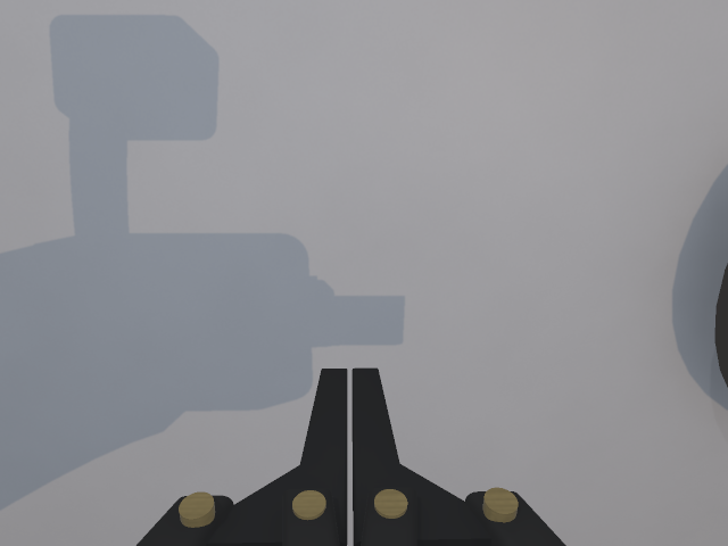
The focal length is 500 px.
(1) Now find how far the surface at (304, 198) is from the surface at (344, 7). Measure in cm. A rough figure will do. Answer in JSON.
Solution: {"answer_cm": 5}
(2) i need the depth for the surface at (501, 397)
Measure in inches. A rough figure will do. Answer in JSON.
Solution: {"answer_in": 7}
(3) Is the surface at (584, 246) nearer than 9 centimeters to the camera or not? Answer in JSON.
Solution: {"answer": false}
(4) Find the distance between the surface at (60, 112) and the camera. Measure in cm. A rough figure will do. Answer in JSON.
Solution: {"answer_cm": 14}
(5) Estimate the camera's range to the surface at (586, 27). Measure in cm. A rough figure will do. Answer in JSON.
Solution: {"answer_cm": 14}
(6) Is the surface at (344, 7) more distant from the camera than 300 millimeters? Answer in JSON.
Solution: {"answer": false}
